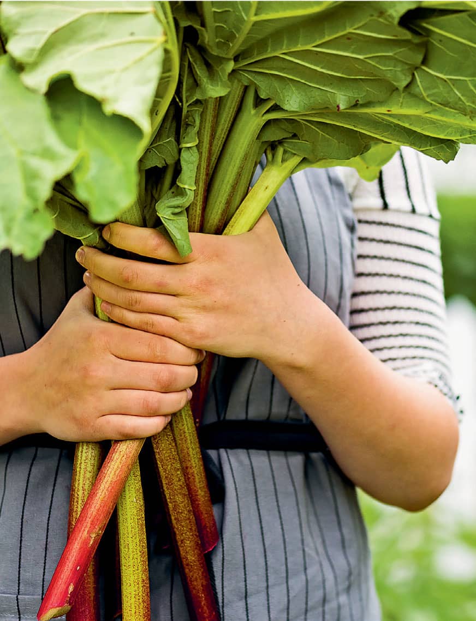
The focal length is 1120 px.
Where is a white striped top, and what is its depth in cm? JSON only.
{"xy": [401, 270], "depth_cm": 80.2}
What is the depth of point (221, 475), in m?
0.726
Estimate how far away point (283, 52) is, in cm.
58.9
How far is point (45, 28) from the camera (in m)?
0.525
